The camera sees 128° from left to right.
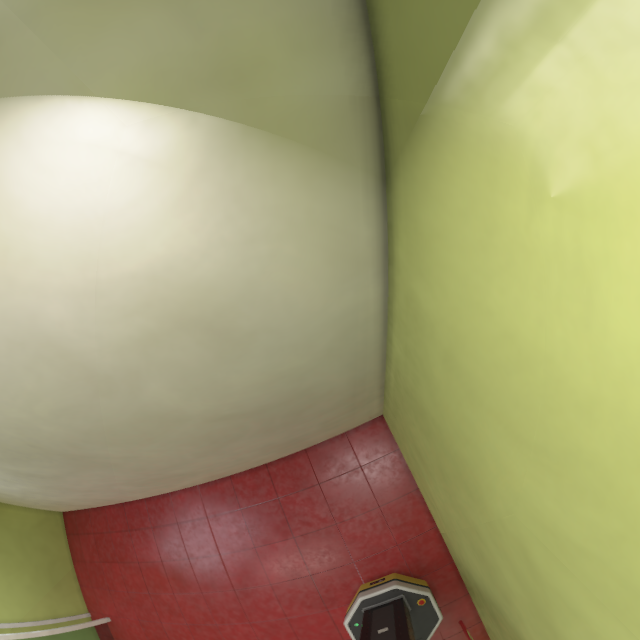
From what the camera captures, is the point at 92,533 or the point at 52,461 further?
the point at 92,533

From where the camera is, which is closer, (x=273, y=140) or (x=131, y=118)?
(x=131, y=118)

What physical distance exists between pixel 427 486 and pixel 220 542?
59.07 inches

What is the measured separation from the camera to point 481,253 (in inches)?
10.36

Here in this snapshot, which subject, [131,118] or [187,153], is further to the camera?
[187,153]

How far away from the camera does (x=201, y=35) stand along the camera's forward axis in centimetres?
16.0

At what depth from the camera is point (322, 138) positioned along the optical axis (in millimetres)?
307

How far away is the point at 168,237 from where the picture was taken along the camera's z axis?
0.333 m

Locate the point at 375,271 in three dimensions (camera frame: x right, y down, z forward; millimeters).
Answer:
(112, -98, 566)

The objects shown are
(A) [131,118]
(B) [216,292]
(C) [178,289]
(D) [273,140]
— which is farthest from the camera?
(B) [216,292]

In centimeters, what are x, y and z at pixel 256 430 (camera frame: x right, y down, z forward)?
(-26.2, 45.5, 110.4)

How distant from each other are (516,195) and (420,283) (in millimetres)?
276

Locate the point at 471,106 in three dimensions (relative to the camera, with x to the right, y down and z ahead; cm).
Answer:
(12.5, -17.7, 16.8)

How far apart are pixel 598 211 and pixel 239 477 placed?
2.183 metres

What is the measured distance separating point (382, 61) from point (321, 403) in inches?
42.77

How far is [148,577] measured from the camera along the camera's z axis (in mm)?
1376

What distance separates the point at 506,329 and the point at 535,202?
152 mm

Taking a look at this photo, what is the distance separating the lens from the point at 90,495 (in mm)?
1299

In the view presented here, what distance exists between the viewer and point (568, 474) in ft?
0.671

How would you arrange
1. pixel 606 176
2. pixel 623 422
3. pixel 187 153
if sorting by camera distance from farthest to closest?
pixel 187 153, pixel 623 422, pixel 606 176

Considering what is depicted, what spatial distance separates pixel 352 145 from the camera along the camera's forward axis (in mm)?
328

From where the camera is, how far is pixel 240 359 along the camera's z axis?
0.634m

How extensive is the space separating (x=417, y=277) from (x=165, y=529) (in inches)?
98.30
